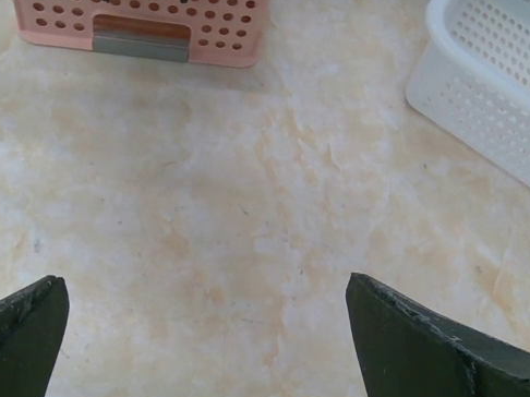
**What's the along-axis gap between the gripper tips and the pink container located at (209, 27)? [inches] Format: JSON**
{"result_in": 11.2}

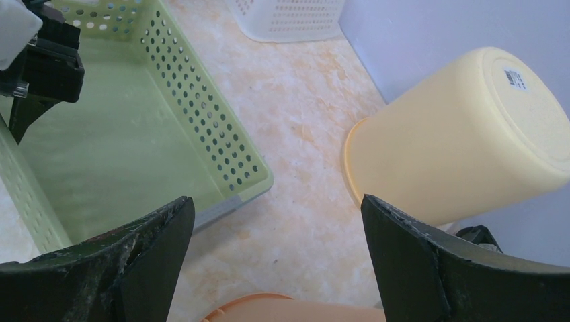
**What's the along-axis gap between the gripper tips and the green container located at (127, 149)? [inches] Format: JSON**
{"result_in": 6.1}

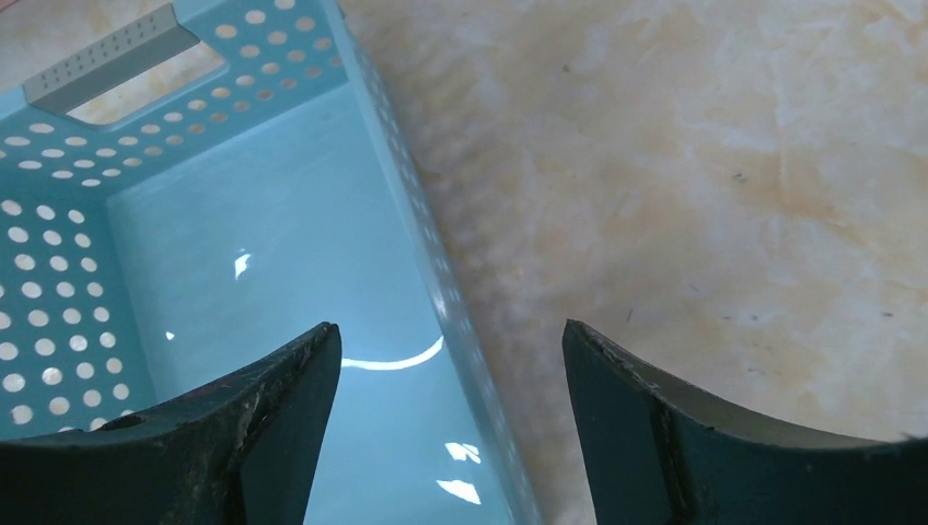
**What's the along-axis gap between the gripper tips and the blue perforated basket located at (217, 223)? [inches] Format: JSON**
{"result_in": 4.6}

